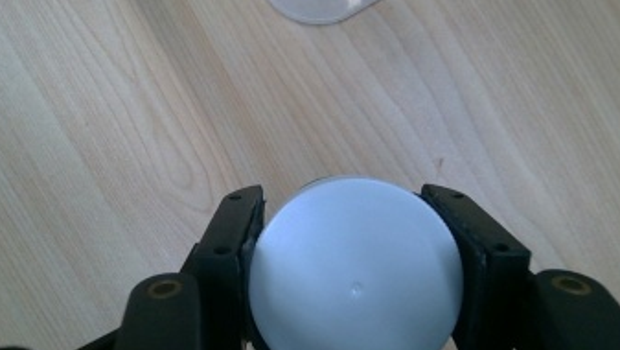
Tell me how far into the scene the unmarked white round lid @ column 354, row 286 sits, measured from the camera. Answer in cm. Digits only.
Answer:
7.6
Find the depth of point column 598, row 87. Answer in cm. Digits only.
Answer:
19.6
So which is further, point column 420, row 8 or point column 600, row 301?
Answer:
point column 420, row 8
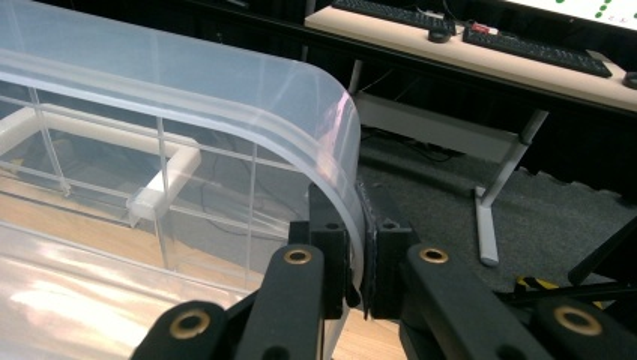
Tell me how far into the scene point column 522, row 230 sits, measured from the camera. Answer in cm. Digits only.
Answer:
150.3
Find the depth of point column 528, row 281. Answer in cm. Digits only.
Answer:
124.7
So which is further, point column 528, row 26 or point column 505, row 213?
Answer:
point column 505, row 213
